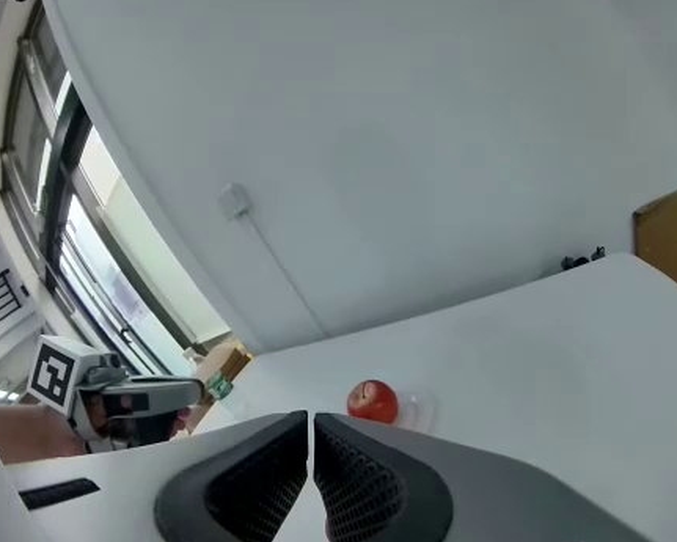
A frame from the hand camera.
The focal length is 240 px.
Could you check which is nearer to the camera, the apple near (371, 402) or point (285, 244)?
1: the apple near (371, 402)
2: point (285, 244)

1

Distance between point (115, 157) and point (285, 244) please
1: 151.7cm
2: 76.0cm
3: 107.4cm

2

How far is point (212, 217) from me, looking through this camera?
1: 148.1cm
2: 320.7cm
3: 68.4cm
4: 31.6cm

3

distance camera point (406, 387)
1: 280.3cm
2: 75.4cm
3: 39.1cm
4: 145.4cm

3

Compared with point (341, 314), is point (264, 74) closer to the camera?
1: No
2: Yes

2

